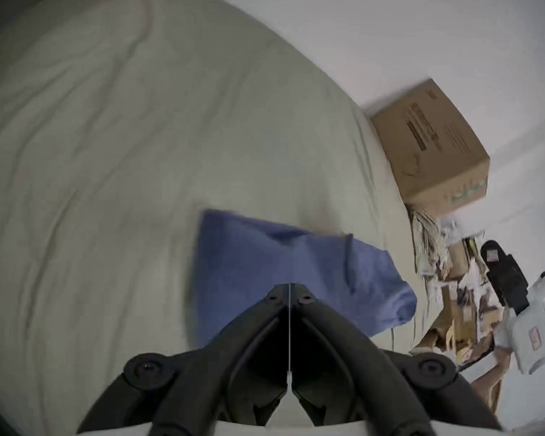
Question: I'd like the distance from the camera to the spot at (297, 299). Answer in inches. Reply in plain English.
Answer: The camera is 3.7in from the spot at (297, 299).

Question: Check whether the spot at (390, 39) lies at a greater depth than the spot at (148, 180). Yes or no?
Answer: yes

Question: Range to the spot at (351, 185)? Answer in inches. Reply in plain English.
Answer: Depth: 18.8in.

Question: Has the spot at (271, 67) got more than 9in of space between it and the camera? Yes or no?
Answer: yes

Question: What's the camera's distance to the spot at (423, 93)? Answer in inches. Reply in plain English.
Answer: Close to 31.6in.

